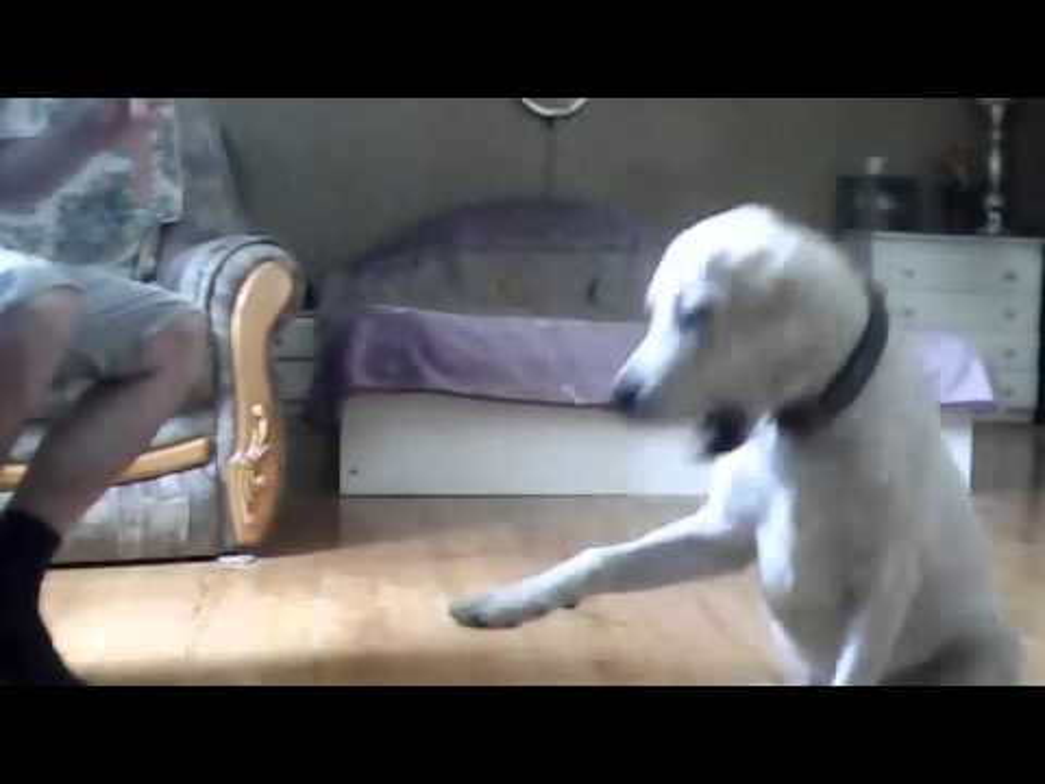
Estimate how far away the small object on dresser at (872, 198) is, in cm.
473.4
